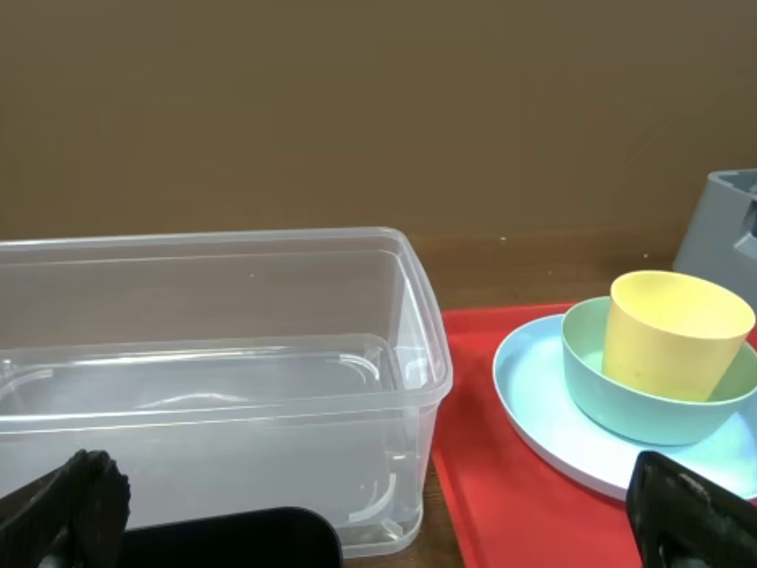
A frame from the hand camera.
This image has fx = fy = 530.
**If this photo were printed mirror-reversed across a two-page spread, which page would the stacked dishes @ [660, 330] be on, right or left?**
left

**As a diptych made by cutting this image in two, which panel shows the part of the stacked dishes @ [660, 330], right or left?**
right

